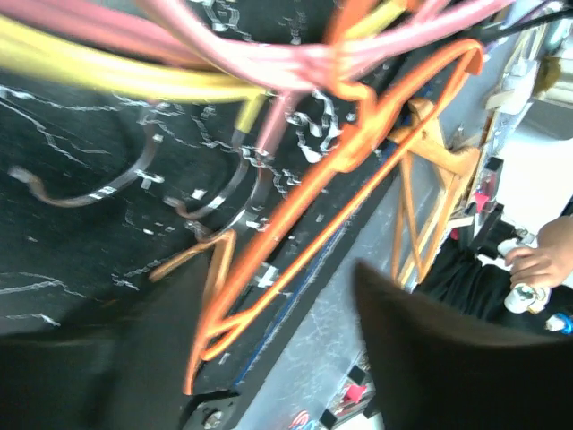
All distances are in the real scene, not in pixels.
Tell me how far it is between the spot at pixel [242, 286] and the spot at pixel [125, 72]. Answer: around 196 millimetres
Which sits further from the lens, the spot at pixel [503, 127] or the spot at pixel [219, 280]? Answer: the spot at pixel [503, 127]
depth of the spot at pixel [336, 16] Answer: around 213 millimetres
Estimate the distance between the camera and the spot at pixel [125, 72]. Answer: around 122 millimetres
